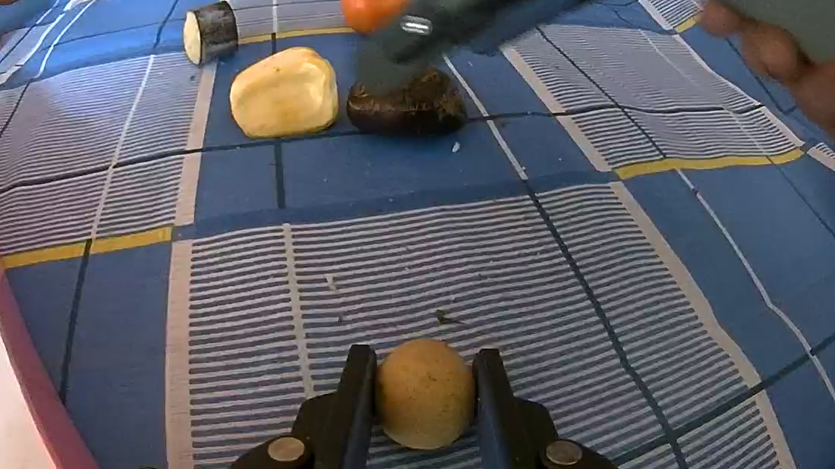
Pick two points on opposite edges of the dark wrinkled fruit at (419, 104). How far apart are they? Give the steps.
True size ≈ 4.8 cm
Edge pixels: (350, 119), (459, 96)
Size in pixels = √((459 − 350)² + (119 − 96)²) = 111 px
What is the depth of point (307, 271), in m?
0.147
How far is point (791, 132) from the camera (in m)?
0.241
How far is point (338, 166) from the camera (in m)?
0.182
